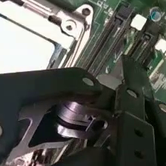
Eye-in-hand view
What's the distance to the white clip at <139, 21> from the camera position? I need it in inches. Digits only. -> 6.8
Which is closer to where the photo was taken from, the spot at pixel <6, 90> or the spot at pixel <92, 109>? -> spot at pixel <6, 90>
The spot at pixel <160, 1>: more than 5 inches from the lens or not? Reply YES or NO. -> YES
